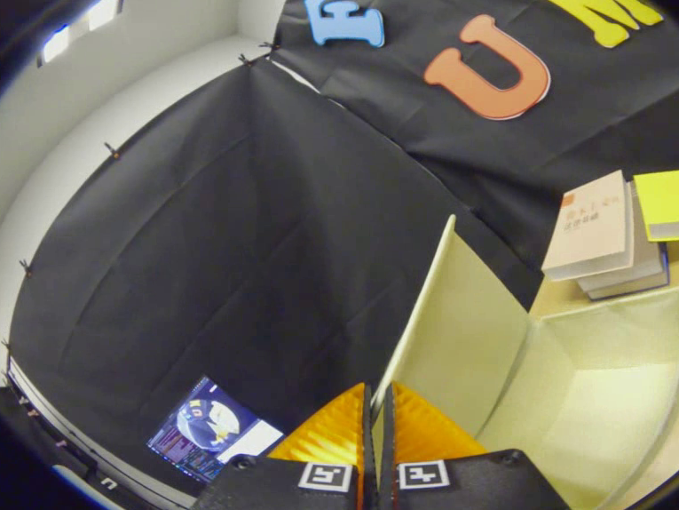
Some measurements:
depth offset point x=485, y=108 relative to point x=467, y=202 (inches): -11.9
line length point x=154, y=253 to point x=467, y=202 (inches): 40.7
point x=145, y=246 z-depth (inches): 28.2
